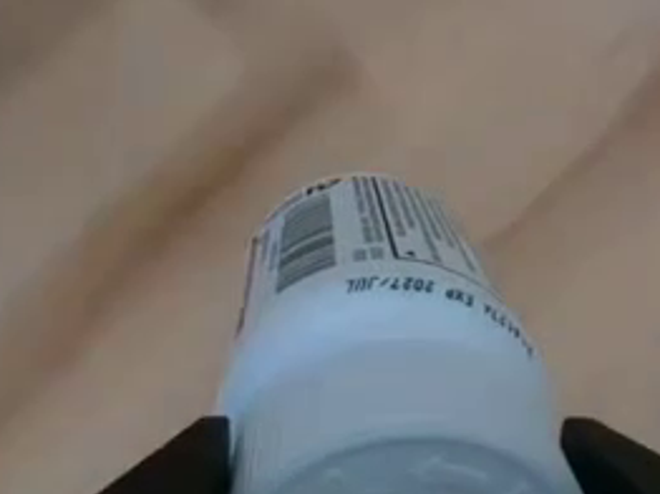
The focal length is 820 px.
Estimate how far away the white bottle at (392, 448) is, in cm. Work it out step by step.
Physical size: about 3.8 cm
Opposite edges: (227, 448), (560, 448)
Size in pixels = 560 - 227 = 333 px
Distance from the camera = focal length * physical size / size in pixels = 820 * 3.8 / 333 = 9.4 cm
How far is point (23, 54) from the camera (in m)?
0.23
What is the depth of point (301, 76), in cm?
25.0
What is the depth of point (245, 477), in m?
0.09
